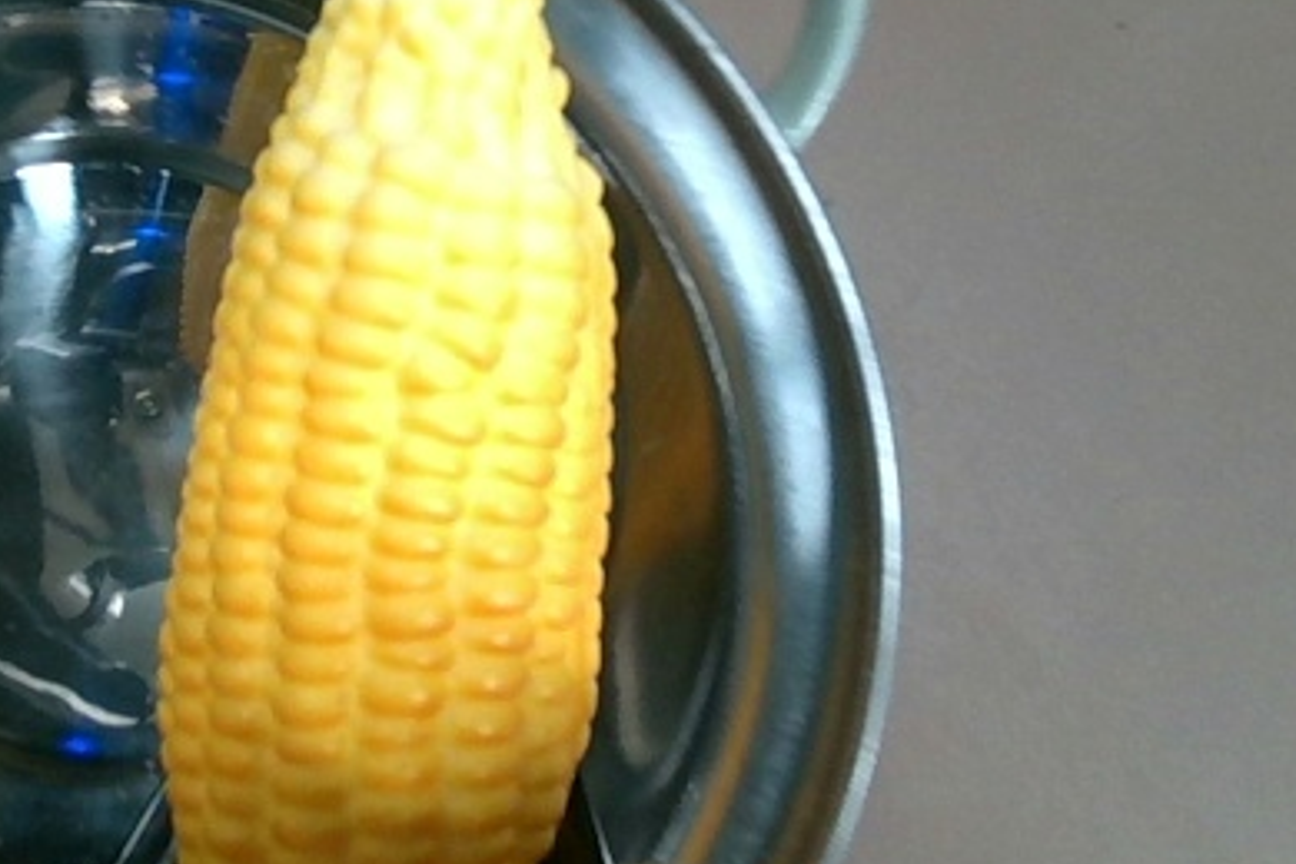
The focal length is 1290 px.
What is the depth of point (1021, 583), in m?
0.34
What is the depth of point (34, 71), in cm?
21.8
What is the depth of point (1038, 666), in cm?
34.9
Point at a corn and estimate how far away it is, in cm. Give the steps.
Position in the image: (383, 526)
Edge pixels: (191, 456), (609, 489)
Size in pixels = √((609 − 191)² + (489 − 456)²) = 419 px
Real size ≈ 4.1 cm
Depth = focal length × real size / size in pixels = 1290 × 4.1 / 419 = 12.6 cm
